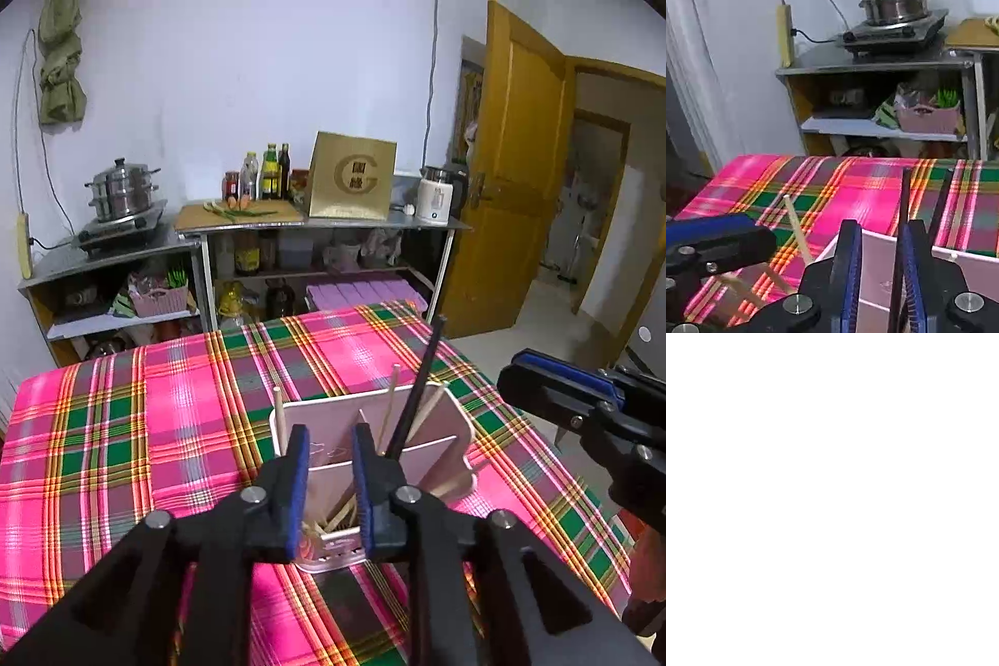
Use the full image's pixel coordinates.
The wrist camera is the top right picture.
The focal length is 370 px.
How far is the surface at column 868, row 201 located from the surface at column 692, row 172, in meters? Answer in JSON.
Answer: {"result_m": 1.82}
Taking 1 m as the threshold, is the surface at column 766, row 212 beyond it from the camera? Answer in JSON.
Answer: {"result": false}
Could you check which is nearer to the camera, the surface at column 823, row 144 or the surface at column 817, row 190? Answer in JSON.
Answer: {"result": "surface at column 817, row 190"}
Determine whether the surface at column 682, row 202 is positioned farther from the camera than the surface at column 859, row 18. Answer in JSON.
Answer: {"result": true}
